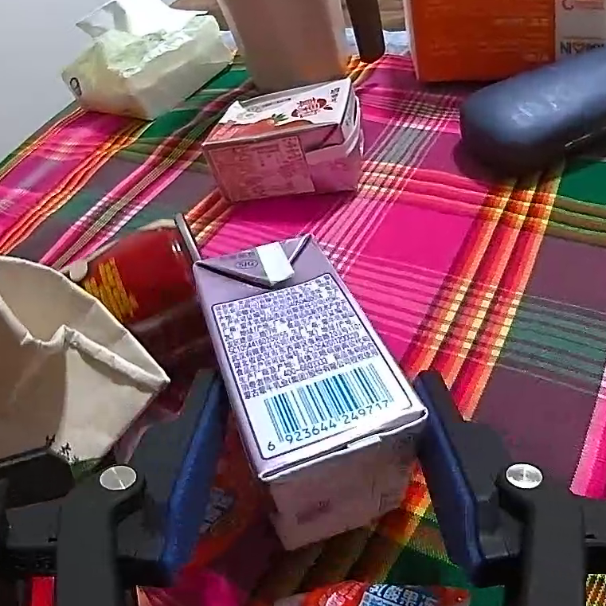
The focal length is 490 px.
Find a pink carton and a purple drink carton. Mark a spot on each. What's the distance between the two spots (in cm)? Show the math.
Pink carton: at (294, 150), depth ≈ 22.0 cm
Purple drink carton: at (310, 365), depth ≈ 10.5 cm
Offset across the image ≈ 7.4 cm
Depth offset = 22.0 − 10.5 = 11.5 cm
Total distance = √(offset across the image² + depth offset²) = √(7.4² + 11.5²) = 13.7 cm
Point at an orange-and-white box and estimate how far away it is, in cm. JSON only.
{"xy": [501, 22], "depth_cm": 24.2}
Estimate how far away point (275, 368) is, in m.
0.10
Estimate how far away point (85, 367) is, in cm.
12.5
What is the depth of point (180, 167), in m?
0.29
